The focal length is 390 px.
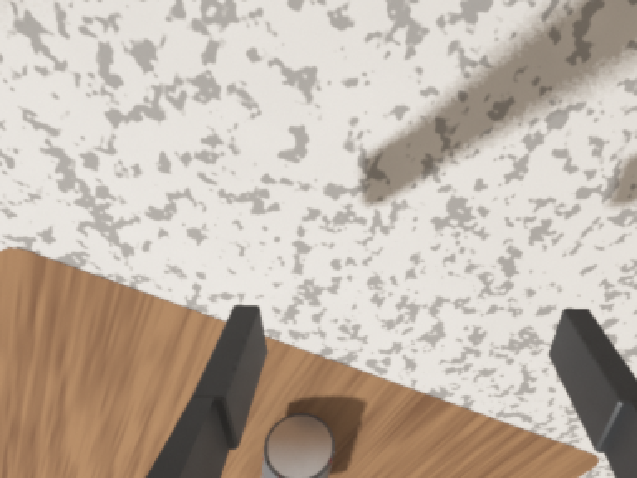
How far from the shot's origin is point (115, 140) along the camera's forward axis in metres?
0.14

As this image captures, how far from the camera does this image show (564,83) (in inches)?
4.12

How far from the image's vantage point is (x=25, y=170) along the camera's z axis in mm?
145

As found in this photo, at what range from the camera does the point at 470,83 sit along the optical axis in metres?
0.11

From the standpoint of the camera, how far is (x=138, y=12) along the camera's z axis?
113 mm

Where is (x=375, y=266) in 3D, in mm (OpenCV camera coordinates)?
(24, 10, 149)

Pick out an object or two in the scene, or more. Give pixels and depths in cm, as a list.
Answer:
- battery (296, 468): 18.2 cm

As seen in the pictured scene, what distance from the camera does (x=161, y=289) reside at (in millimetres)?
169

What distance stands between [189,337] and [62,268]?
5.5 cm

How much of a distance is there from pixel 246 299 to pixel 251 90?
3.29 inches

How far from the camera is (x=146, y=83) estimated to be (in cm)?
12.3

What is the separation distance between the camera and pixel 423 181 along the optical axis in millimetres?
128

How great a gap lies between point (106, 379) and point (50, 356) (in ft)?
0.08

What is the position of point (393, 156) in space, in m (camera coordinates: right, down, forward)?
(0.026, -0.027, 0.124)
